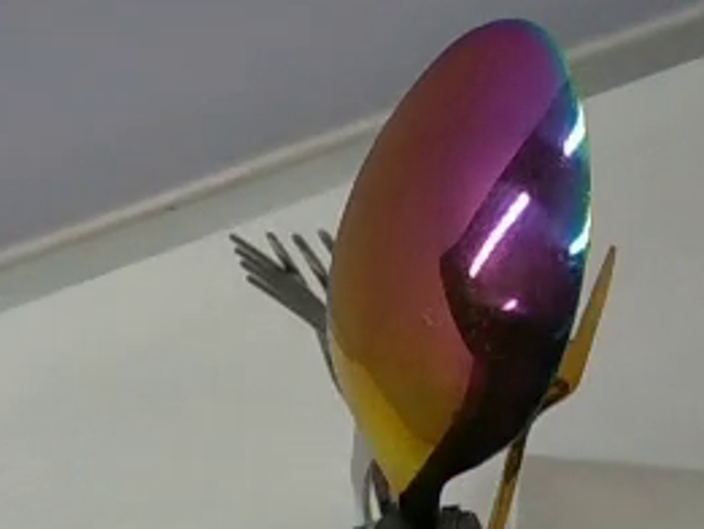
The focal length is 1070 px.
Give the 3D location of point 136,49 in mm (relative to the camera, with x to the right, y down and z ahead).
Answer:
(-88, -87, 467)

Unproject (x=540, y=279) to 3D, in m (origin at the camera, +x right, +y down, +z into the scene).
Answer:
(0.021, 0.002, 0.118)

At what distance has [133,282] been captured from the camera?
515mm

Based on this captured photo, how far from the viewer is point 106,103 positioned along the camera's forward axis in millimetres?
484

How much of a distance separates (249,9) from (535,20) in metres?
0.155

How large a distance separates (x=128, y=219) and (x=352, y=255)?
41.8cm

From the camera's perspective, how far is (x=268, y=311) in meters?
0.501

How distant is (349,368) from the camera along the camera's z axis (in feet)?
0.428

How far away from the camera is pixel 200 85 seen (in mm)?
497

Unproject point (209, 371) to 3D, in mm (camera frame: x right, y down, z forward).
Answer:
(-64, 49, 487)

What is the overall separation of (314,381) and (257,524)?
0.070 metres

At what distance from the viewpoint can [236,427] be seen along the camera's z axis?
47.1cm

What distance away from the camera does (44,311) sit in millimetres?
508

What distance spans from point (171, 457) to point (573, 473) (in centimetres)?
18.8

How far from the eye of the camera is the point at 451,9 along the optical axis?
0.520 metres

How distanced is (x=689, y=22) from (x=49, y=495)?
1.333 ft

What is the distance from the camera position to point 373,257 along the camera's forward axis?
0.128m
